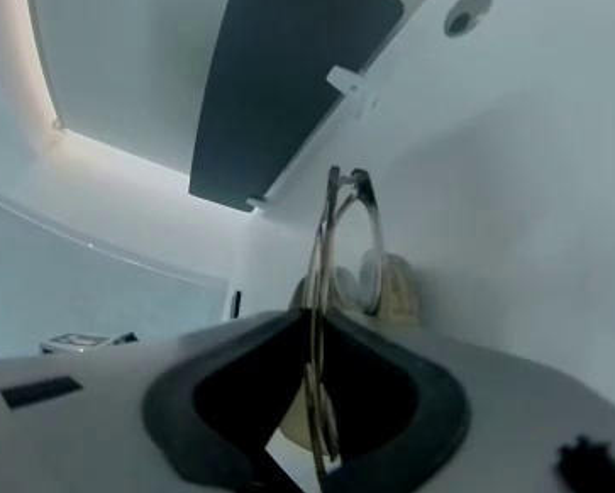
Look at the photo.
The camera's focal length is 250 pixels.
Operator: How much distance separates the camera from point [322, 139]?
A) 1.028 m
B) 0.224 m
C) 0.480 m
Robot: C) 0.480 m
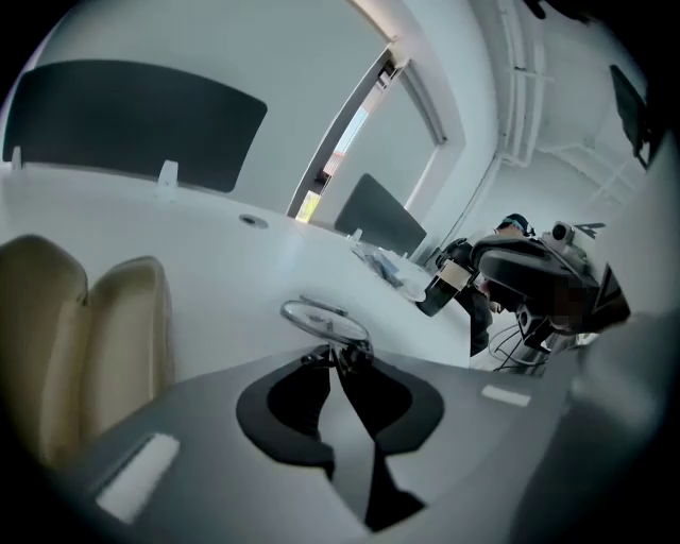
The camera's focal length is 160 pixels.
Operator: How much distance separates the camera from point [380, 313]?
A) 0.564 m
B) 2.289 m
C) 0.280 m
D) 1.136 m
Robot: C) 0.280 m
